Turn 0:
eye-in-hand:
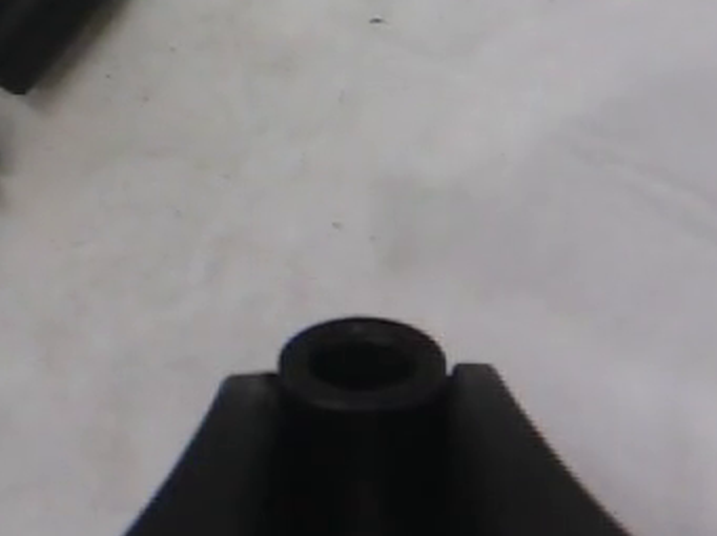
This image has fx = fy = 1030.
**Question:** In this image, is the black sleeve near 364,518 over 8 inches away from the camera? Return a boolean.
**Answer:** false

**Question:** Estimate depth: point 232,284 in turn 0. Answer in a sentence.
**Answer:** The distance between the lens and point 232,284 in turn 0 is 8.5 inches.

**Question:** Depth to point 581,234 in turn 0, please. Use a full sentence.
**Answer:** The camera's distance to point 581,234 in turn 0 comes out to 8.4 inches.

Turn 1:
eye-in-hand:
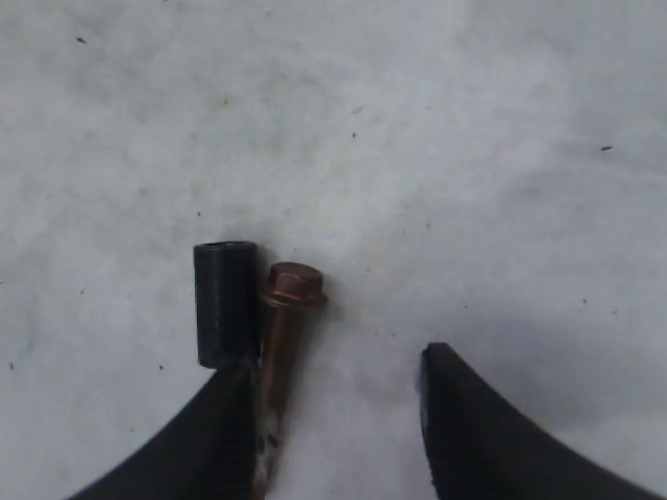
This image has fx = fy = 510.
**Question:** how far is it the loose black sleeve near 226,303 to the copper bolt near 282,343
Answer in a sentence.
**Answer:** The straight-line distance between the loose black sleeve near 226,303 and the copper bolt near 282,343 is 0.8 inches.

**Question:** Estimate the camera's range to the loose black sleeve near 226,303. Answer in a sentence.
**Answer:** The camera sees the loose black sleeve near 226,303 at a depth of 5.4 inches.

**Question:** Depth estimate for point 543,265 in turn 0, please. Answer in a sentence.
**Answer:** The camera sees point 543,265 in turn 0 at a depth of 8.4 inches.

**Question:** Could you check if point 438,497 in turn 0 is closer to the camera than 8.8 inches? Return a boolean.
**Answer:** true

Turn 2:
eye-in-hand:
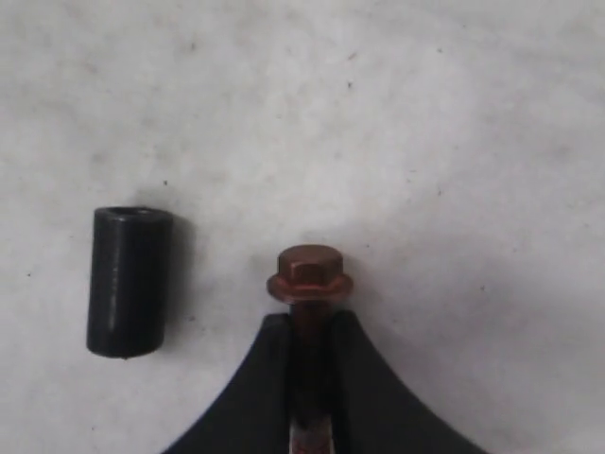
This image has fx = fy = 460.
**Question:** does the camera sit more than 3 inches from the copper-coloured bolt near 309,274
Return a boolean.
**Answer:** true

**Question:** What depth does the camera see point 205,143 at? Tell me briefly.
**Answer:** The scene depth at point 205,143 is 4.4 inches.

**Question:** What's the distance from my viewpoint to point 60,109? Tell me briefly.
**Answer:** The camera's distance to point 60,109 comes out to 4.4 inches.

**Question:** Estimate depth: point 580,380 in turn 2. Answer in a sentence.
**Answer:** Point 580,380 in turn 2 appears at a camera distance of 4.5 inches.

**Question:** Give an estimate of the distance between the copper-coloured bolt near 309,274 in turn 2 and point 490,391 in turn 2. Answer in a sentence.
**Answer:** From the copper-coloured bolt near 309,274 in turn 2 to point 490,391 in turn 2 it is 2.3 inches.

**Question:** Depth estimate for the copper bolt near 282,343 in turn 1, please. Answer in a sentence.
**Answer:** The copper bolt near 282,343 in turn 1 is at a depth of 5.6 inches.

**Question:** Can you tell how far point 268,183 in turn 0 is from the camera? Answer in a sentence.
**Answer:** The estimated depth of point 268,183 in turn 0 from the camera is 8.3 inches.

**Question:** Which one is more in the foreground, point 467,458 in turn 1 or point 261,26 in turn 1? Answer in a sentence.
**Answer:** From the camera's viewpoint, the closer of point 467,458 in turn 1 and point 261,26 in turn 1 is point 467,458 in turn 1.

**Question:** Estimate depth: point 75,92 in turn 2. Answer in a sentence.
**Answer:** The range from the camera to point 75,92 in turn 2 is 4.4 inches.

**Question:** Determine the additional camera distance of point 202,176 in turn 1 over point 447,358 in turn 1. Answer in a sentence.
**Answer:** Along the viewing axis, point 202,176 in turn 1 lies beyond point 447,358 in turn 1 by 1.5 inches.

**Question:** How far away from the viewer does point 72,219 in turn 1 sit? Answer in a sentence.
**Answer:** From where the picture was taken, point 72,219 in turn 1 is about 6.1 inches away.

